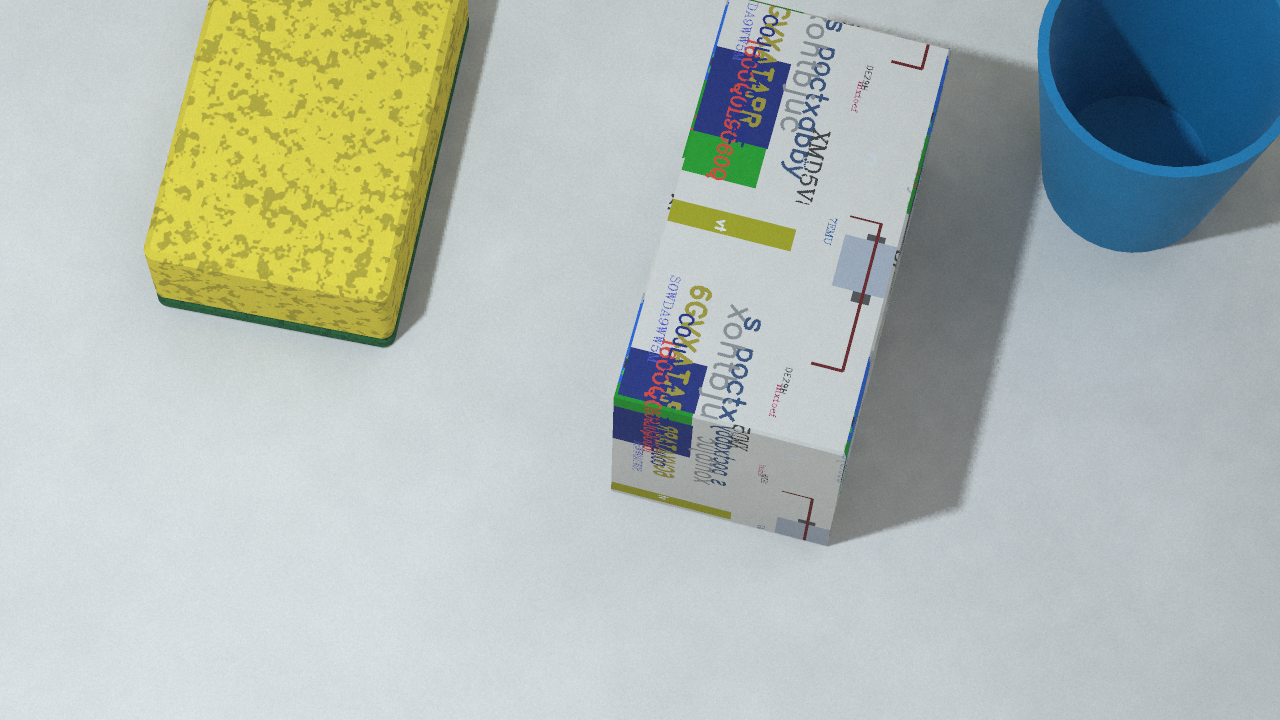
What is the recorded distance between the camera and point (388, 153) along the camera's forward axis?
987 millimetres

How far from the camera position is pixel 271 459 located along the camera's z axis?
3.267ft

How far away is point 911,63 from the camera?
955mm

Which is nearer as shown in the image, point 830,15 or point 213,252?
point 213,252

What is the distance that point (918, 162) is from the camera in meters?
0.945

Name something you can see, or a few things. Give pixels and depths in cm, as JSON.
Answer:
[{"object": "box", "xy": [775, 269], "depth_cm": 93.4}]

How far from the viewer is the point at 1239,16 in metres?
0.981

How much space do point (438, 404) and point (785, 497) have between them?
108 mm

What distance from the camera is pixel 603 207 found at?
3.360 feet

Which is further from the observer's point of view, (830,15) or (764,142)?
(830,15)

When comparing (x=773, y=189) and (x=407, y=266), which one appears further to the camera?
(x=407, y=266)

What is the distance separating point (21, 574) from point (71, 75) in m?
0.151

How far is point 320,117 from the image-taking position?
99.1 centimetres

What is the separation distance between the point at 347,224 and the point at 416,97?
42mm

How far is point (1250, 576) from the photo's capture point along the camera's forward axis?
3.244ft

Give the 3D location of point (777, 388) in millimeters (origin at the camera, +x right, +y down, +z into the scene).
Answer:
(36, 7, 922)

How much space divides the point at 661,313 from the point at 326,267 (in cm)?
10.3

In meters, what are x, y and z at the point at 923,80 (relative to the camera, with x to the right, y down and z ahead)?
(0.076, -0.075, 0.954)
